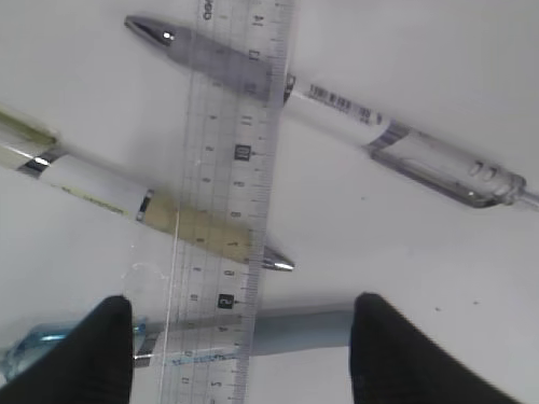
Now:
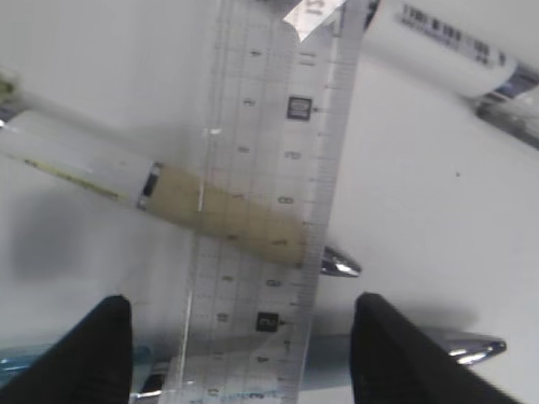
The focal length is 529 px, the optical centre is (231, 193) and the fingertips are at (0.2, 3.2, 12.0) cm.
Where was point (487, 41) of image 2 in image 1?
[370, 107]
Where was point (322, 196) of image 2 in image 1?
[261, 212]
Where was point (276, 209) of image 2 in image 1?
[229, 221]
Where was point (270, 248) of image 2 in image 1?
[226, 248]
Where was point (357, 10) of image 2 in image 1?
[277, 90]
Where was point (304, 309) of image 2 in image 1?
[251, 292]
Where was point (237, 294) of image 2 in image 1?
[204, 280]
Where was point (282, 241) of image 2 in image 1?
[235, 243]
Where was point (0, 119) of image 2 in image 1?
[47, 160]
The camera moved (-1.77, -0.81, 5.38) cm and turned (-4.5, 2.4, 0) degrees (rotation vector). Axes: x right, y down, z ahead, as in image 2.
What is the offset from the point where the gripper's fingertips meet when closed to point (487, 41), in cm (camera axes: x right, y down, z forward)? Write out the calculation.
Same point in image 1: (370, 107)
Lens distortion: small
Corrected for the turn = (370, 107) rotated by (4.5, -2.4, 0) degrees = (349, 65)
Shift in x = 349 - 487 = -138 px
Pixels from centre = 349 - 231 = 118 px
Depth = (focal length × move right - pixels from centre × move ahead) / shift = (529 × (-1.77) - 118 × 5.38) / (-138) = (-936.33 - 634.84) / (-138) = -1571.17 / (-138) = 11.4 cm
Right of the camera = (x - centre x) × depth / focal length = (487 - 231) × 11.4 / 529 = 5.5 cm
Down from the camera = (y - centre y) × depth / focal length = (41 - 193) × 11.4 / 529 = -3.3 cm
From the fingertips = (right, down, depth) - fingertips = (5.5, -3.3, 11.4) - (0.2, 3.2, 12.0) = (5.3, -6.5, -0.6) cm
Would closing now pinch that exact spot? no
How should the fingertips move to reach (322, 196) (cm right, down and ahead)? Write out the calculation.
Same point in image 1: (261, 212)
Lens distortion: small
Corrected for the turn = (261, 212) rotated by (4.5, -2.4, 0) degrees = (239, 170)
Shift in x = 239 - 322 = -83 px
Pixels from centre = 239 - 231 = 8 px
Depth = (focal length × move right - pixels from centre × move ahead) / shift = (529 × (-1.77) - 8 × 5.38) / (-83) = (-936.33 - 43.04) / (-83) = -979.37 / (-83) = 11.8 cm
Right of the camera = (x - centre x) × depth / focal length = (322 - 231) × 11.8 / 529 = 2.0 cm
Down from the camera = (y - centre y) × depth / focal length = (196 - 193) × 11.8 / 529 = 0.1 cm
From the fingertips = (right, down, depth) - fingertips = (2.0, 0.1, 11.8) - (0.2, 3.2, 12.0) = (1.8, -3.1, -0.2) cm
Would closing now pinch that exact spot? no
